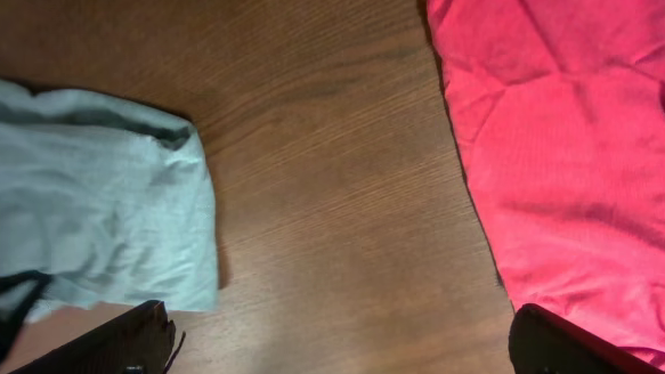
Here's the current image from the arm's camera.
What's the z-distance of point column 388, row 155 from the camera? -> Point column 388, row 155 sits about 255 millimetres away.
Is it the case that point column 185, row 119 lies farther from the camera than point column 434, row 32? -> yes
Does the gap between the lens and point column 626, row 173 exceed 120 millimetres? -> yes
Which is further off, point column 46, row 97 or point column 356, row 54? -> My answer is point column 46, row 97.
